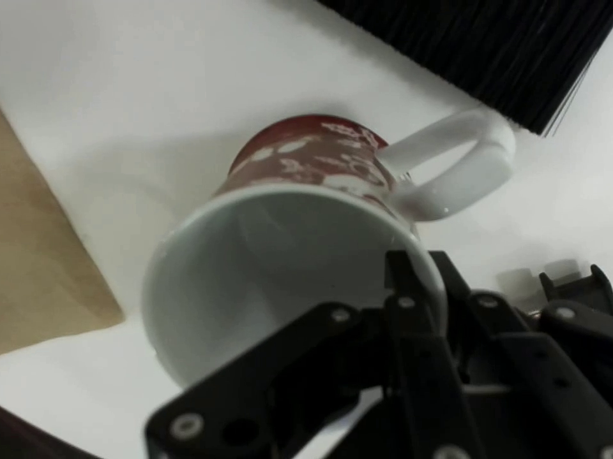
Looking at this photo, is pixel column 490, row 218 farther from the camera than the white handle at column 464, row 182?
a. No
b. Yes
b.
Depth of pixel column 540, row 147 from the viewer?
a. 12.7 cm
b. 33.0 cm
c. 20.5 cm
c.
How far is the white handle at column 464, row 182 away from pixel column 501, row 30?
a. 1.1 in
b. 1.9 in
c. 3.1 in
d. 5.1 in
c.
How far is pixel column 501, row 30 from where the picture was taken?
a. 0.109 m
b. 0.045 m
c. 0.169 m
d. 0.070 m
c.
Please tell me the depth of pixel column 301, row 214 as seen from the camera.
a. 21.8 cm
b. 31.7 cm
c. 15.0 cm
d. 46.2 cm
a.
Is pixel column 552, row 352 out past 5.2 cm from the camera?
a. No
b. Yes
b.
